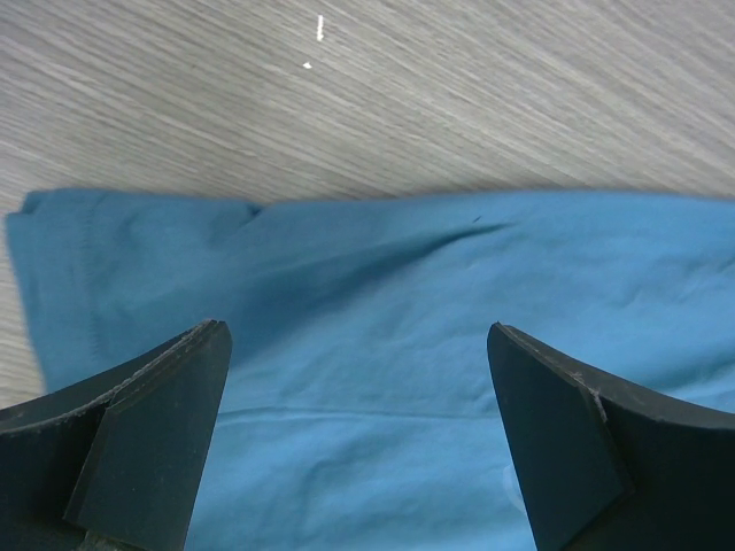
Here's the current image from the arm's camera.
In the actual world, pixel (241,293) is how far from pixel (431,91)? Pixel (241,293) and pixel (431,91) sit about 134 mm from each other.
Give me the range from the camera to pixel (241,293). Pixel (241,293) is at a depth of 206 mm.
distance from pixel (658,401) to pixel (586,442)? The 3D distance between pixel (658,401) and pixel (586,442) comes to 15 mm.
